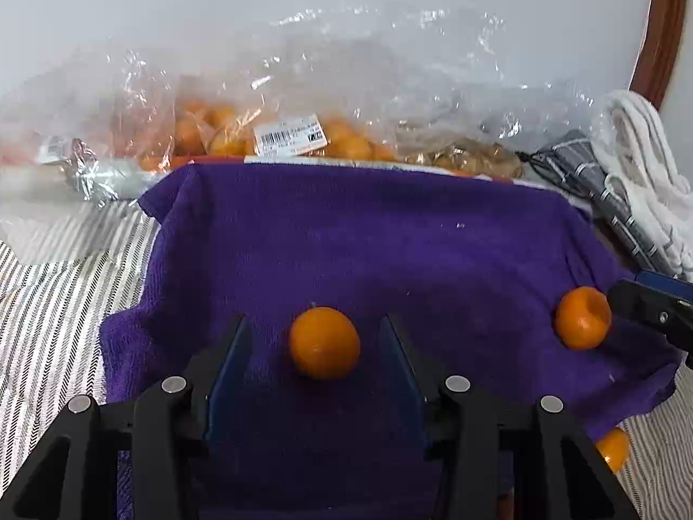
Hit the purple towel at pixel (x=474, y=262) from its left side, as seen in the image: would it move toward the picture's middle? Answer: no
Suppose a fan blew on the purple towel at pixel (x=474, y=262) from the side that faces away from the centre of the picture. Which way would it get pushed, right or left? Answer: left
